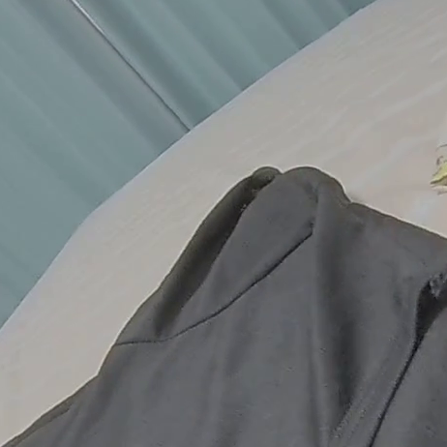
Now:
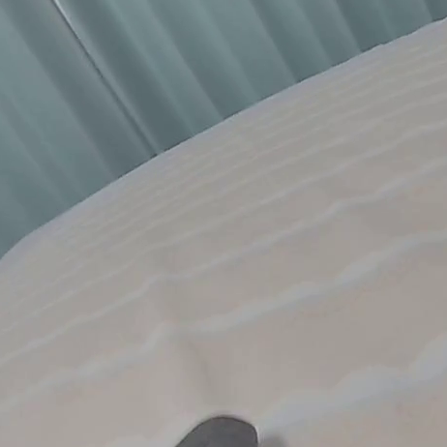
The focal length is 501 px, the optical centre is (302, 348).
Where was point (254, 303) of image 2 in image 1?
[279, 154]
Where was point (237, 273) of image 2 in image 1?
[268, 150]
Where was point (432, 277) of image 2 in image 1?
[359, 113]
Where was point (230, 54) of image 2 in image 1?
[240, 37]
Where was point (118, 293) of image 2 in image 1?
[196, 190]
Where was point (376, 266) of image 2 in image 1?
[336, 119]
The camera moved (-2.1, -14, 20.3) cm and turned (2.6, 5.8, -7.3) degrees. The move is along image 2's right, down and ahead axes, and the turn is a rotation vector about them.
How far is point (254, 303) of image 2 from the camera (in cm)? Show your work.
Match in image 1: (279, 154)
Lens distortion: too large to triangulate
Depth ~ 24.5 cm
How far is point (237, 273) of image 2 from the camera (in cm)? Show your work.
Match in image 1: (268, 150)
Lens distortion: too large to triangulate
Depth ~ 28.3 cm
